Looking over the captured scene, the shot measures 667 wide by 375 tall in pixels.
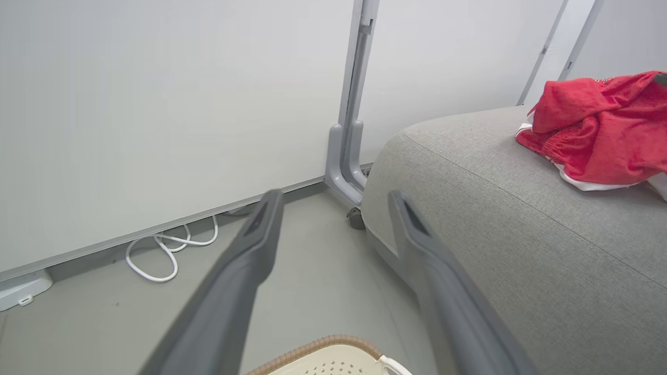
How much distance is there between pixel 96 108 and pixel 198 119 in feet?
0.514

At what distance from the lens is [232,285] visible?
69mm

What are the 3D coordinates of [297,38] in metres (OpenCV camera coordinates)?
(-0.075, -0.314, 0.571)

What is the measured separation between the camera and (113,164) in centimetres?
49.6

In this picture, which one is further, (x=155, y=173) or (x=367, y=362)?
(x=155, y=173)

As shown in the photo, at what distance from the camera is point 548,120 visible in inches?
14.96

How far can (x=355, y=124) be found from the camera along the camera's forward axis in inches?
31.34

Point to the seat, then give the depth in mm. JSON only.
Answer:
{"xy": [521, 237], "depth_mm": 346}

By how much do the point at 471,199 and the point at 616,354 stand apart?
23.2 cm

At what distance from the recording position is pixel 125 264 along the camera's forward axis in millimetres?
608

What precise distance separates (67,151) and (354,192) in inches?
24.09

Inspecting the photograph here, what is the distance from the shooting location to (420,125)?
1.793 ft

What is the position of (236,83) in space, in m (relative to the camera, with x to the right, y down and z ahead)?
(-0.191, -0.207, 0.549)

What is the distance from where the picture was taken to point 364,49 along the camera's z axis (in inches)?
26.83

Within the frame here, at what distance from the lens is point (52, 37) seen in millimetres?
365

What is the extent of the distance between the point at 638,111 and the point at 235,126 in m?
0.670

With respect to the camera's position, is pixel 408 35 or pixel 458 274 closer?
pixel 458 274

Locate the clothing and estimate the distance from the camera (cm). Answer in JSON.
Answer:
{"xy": [611, 129], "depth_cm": 31.8}

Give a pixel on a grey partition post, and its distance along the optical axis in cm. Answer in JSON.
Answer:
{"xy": [347, 153], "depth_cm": 84.2}

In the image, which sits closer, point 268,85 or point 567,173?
point 567,173
